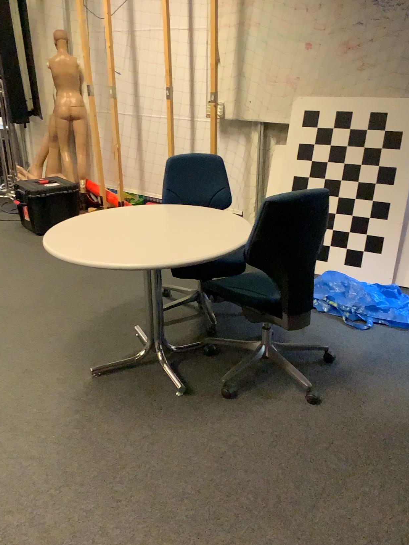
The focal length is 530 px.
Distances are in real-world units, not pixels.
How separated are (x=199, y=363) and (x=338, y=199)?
1.72 meters

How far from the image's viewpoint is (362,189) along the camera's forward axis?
371cm

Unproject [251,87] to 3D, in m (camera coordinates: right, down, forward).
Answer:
(0.37, -1.47, 4.18)

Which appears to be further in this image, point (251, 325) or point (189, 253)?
point (251, 325)

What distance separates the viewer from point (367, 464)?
2.07 meters

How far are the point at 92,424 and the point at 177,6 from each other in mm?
3769

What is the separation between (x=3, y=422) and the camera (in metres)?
2.31

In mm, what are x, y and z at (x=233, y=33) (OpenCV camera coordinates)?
(230, -1870, 4085)

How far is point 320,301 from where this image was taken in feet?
11.1

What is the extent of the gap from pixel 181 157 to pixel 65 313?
1219 mm

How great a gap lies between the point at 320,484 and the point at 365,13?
3042 millimetres

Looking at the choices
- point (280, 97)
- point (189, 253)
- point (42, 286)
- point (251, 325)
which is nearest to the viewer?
point (189, 253)

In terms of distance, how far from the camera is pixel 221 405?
2441 millimetres

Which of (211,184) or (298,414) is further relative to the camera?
(211,184)

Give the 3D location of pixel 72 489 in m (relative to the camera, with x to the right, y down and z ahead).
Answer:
(-0.48, 0.80, 1.95)

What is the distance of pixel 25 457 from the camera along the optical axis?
2.11 m

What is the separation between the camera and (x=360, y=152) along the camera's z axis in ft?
12.1

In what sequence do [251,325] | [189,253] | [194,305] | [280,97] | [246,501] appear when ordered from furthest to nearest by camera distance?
1. [280,97]
2. [194,305]
3. [251,325]
4. [189,253]
5. [246,501]

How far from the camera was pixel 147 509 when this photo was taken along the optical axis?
1866 mm

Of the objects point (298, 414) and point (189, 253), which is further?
point (298, 414)

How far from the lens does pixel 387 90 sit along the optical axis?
3.57m

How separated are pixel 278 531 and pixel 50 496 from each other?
817mm

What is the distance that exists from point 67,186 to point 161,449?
127 inches
